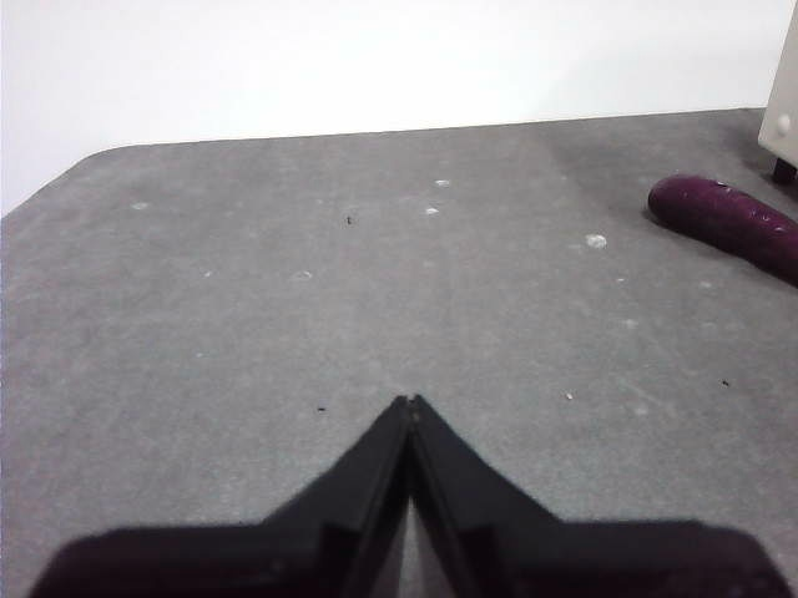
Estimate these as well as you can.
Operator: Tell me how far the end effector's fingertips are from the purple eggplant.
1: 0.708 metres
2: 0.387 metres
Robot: 2
